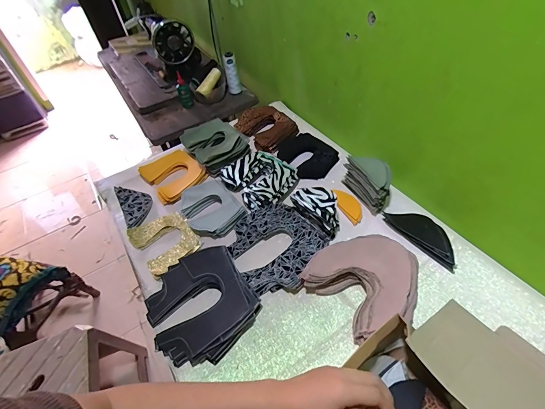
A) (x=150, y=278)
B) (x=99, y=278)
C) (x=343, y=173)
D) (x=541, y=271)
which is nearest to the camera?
(x=541, y=271)

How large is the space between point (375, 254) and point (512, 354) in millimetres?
249

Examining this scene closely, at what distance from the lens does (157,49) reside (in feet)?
3.373

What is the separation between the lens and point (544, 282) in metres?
0.539

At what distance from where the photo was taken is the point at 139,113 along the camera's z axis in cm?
109.2

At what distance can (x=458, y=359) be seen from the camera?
454 millimetres

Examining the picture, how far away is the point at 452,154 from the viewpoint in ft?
1.903

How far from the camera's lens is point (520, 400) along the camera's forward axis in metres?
0.421

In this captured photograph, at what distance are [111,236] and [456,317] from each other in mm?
1635

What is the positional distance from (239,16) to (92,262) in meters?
1.328

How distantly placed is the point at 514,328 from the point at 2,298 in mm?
1427

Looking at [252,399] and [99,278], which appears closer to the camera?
[252,399]

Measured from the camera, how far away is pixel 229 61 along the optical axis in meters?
1.015

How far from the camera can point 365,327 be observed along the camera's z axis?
0.513 meters

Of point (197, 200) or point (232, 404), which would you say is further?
point (197, 200)

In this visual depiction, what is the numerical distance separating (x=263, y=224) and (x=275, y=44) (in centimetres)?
57.9

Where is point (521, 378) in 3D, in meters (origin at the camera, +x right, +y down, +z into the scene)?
(0.358, 0.250, 0.454)

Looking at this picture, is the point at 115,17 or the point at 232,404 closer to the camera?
the point at 232,404

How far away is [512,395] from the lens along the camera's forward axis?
0.426 m

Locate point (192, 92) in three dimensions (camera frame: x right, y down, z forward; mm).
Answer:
(-272, -381, 1068)

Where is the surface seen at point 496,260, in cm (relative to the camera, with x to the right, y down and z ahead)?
(42.3, 10.6, 59.6)

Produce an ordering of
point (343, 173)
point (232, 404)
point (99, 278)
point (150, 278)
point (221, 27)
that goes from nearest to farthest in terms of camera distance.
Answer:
point (232, 404) → point (150, 278) → point (343, 173) → point (221, 27) → point (99, 278)

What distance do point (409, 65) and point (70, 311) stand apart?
1575 millimetres
